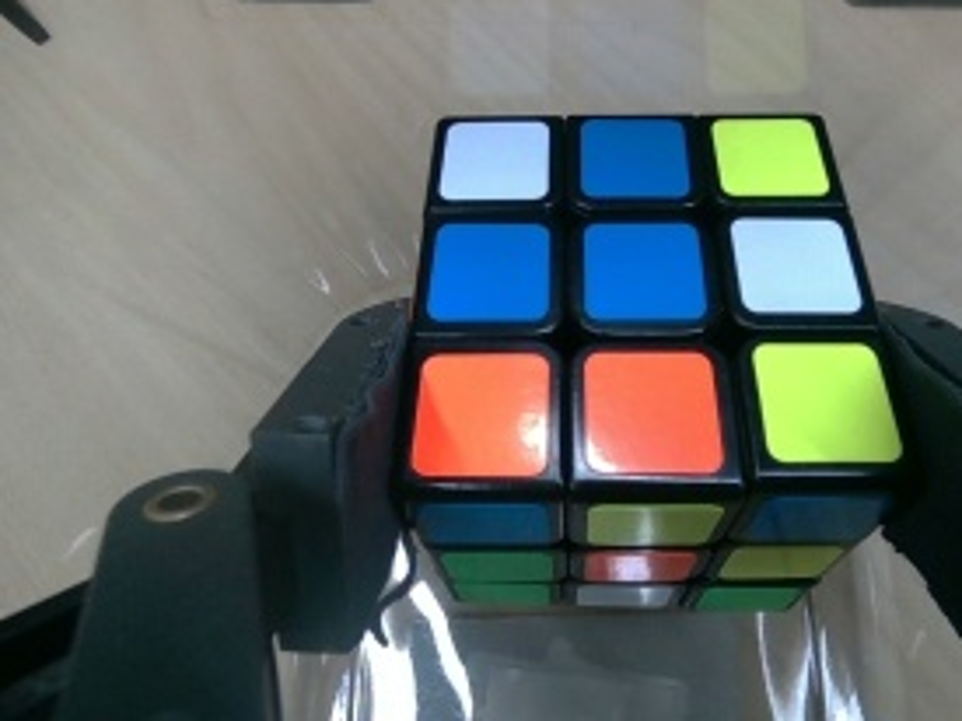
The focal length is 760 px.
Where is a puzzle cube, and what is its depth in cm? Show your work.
Position in the image: (652, 355)
Opposite edges: (411, 364), (883, 364)
Size in the image = 883 - 411 = 472 px
Actual size ≈ 5.3 cm
Distance = focal length × actual size / size in the image = 760 × 5.3 / 472 = 8.5 cm
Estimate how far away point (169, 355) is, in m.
0.181
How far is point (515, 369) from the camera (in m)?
0.086
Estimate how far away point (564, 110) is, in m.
0.199
